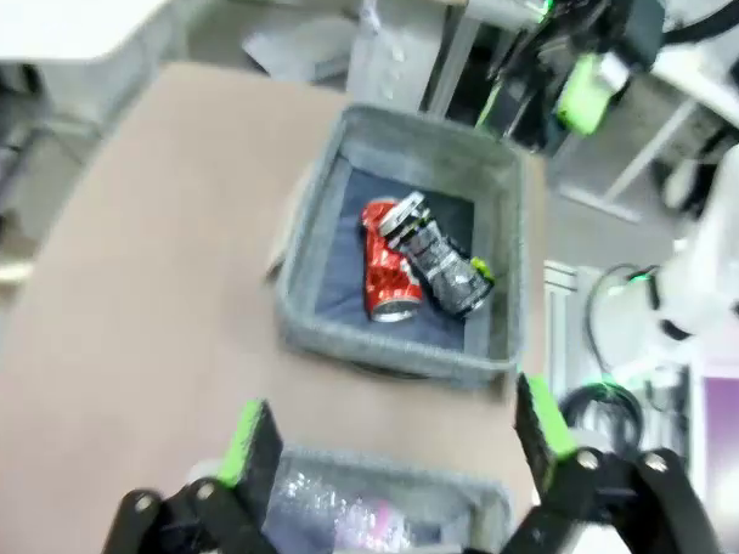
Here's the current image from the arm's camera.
Question: The point at x=615, y=229 or the point at x=244, y=109, which one's closer?
Answer: point at x=244, y=109

Question: the depth at the point at x=562, y=362 (cm)? Just the number.
Answer: 62.6

Question: camera to the point at x=372, y=452 distance pls
Answer in cm. Just the number.
Answer: 39.0

Question: What's the depth of the point at x=677, y=367 in this frame (cm)? Just the number.
Answer: 61.0

